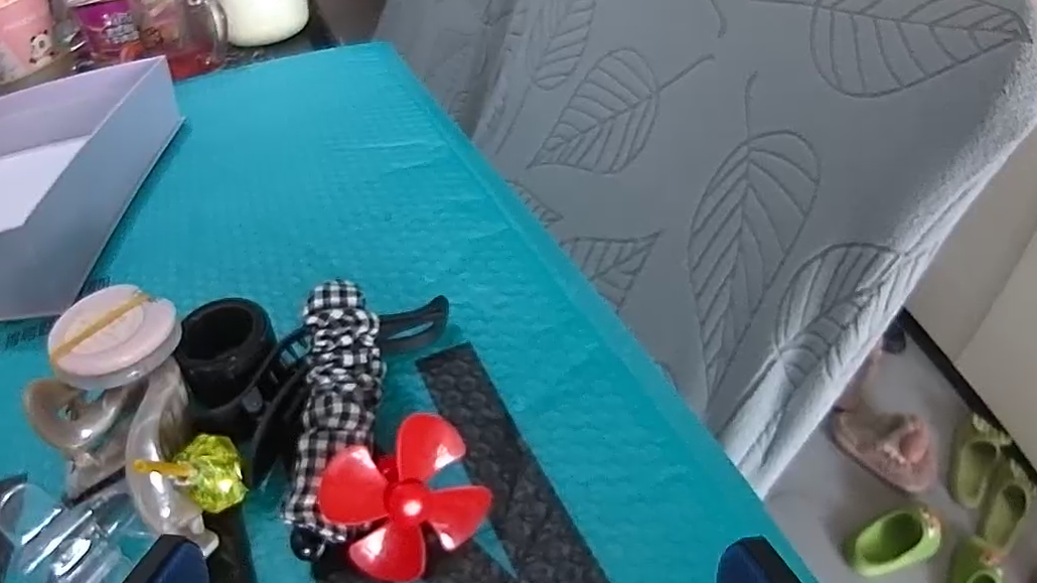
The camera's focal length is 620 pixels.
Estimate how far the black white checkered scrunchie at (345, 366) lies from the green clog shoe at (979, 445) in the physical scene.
About 143.8 centimeters, straight-line.
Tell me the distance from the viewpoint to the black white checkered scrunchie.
Around 20.5 centimeters.
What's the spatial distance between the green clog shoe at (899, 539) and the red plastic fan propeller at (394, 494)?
114.9 centimeters or so.
